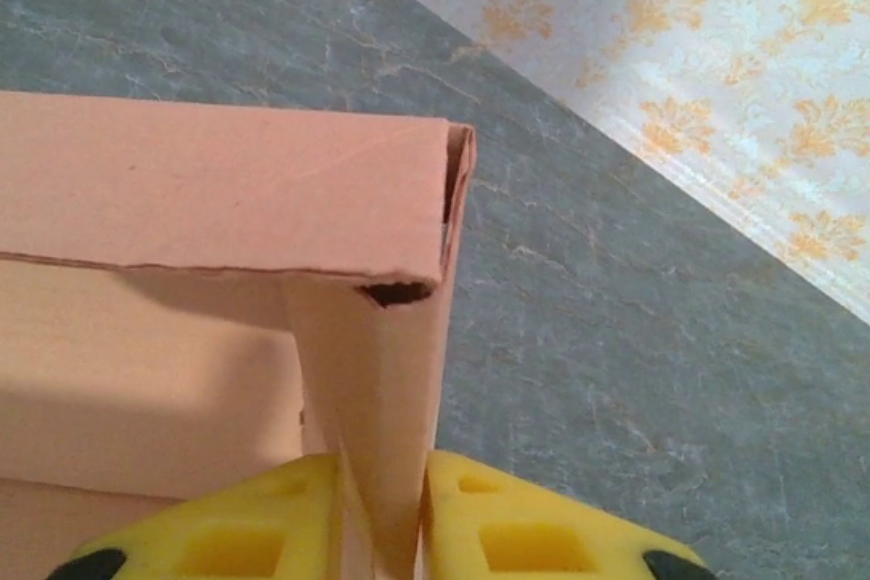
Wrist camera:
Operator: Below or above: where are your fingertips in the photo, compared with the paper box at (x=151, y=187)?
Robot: below
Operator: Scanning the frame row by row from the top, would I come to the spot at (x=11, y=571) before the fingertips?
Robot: no
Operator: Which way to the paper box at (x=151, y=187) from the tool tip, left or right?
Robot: left
